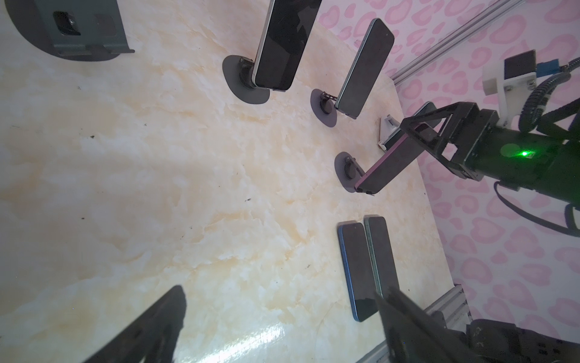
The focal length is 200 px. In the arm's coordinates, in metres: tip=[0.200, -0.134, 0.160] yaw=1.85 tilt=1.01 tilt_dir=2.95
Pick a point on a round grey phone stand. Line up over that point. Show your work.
Round grey phone stand: at (236, 66)
Going straight down, the gripper lands at: (190, 284)
Gap right in the picture ≈ 0.022 m
Gap up in the picture ≈ 0.298 m
Picture right, in the arm's axes = (cos(yaw), sin(yaw)) = (cos(1.85), sin(1.85)) = (-0.276, 0.961)
Picture up, in the arm's axes = (-sin(yaw), cos(yaw)) = (-0.961, -0.276)
Move = gap right × picture right + gap up × picture up = 0.022 × (-0.276, 0.961) + 0.298 × (-0.961, -0.276) = (-0.292, -0.061) m
New position = tip + move = (0.200, -0.134) + (-0.292, -0.061) = (-0.092, -0.195) m
Distance to move = √((-0.292)² + (-0.061)²) = 0.298 m
Lined up already (within 0.02 m)? 0.298 ≥ 0.02, so no
